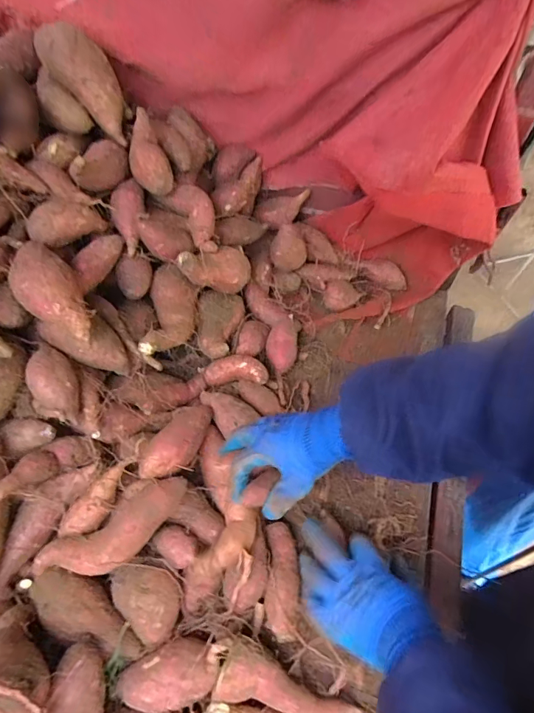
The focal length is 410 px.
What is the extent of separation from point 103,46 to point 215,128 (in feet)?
0.629

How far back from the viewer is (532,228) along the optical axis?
229.7cm

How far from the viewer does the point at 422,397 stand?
0.360m

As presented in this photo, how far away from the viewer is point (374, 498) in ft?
1.804

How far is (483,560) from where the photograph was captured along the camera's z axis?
104.1cm

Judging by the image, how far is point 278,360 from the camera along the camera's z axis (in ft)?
2.111

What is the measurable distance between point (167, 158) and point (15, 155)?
0.193m

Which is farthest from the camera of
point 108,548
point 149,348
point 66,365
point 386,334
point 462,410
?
point 386,334

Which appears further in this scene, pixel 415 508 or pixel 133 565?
pixel 415 508

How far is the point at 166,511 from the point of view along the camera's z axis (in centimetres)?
45.6

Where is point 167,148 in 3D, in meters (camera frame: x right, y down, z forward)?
(-0.145, -0.303, 0.606)

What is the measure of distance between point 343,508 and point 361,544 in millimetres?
81

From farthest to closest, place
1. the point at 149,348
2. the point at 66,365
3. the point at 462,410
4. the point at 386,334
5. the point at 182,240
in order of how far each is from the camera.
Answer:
1. the point at 386,334
2. the point at 182,240
3. the point at 149,348
4. the point at 66,365
5. the point at 462,410

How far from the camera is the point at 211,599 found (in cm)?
45.6

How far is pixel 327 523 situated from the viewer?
498mm

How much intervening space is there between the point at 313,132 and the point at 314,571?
0.621 metres

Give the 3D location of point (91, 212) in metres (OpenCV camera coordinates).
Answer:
(-0.232, -0.190, 0.550)

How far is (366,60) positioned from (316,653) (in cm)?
71.5

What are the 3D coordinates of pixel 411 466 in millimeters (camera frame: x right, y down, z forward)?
(131, 100, 378)

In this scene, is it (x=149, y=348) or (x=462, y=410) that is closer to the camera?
(x=462, y=410)

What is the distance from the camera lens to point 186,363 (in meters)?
0.657

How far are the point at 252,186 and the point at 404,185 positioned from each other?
0.878ft

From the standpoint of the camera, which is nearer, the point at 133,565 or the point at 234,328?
the point at 133,565
